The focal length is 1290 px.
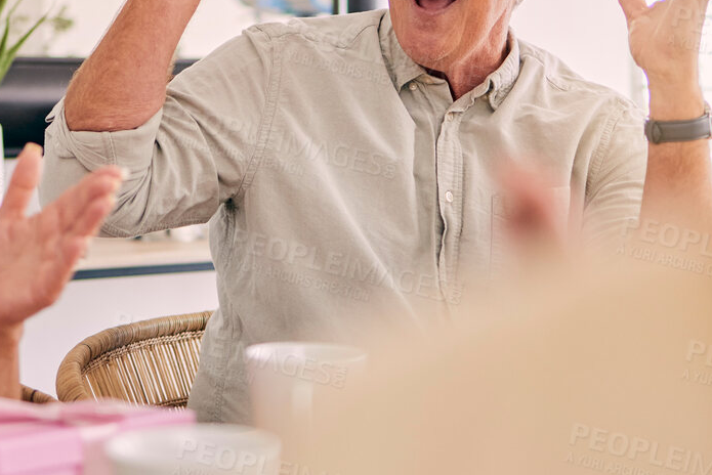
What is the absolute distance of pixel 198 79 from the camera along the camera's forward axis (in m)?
1.58

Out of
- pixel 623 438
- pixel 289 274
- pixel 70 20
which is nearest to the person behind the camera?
pixel 623 438

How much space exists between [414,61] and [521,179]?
677mm

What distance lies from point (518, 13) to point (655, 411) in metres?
2.39

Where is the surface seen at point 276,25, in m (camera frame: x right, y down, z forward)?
(-0.11, -0.28, 1.68)

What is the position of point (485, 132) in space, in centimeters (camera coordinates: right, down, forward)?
(16, -13, 162)

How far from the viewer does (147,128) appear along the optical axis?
1449 millimetres

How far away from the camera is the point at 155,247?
6.98 ft

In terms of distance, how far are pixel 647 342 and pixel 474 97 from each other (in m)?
1.38

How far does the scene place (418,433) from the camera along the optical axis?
281mm

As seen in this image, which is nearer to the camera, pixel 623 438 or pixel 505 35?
pixel 623 438

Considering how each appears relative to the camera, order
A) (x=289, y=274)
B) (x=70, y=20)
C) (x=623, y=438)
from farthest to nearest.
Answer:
(x=70, y=20)
(x=289, y=274)
(x=623, y=438)

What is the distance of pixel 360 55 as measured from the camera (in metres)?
1.65

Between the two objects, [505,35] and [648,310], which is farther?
[505,35]

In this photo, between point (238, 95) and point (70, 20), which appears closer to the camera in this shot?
point (238, 95)

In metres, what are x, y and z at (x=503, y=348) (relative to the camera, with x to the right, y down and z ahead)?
(0.03, 0.02, 0.29)

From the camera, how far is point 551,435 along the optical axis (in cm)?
28

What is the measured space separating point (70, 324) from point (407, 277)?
800 millimetres

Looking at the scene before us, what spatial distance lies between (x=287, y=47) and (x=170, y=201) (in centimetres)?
27

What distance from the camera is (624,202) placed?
1.62m

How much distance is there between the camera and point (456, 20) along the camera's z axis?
1.64 meters

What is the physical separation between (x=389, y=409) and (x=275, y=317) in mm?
1248

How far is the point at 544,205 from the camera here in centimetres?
78
